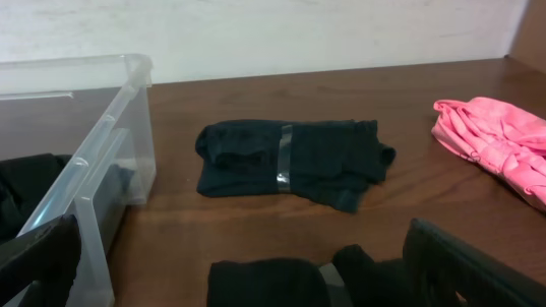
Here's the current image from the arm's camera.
[INFO] sideways offset of the black garment at (340, 159) from fingertips: 10.3 centimeters to the right
[INFO] forward reach from the jaw tips to the container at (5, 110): 26.4 centimeters
[INFO] the pink garment at (495, 134) offset from the gripper tips along pointing direction: 24.8 centimeters
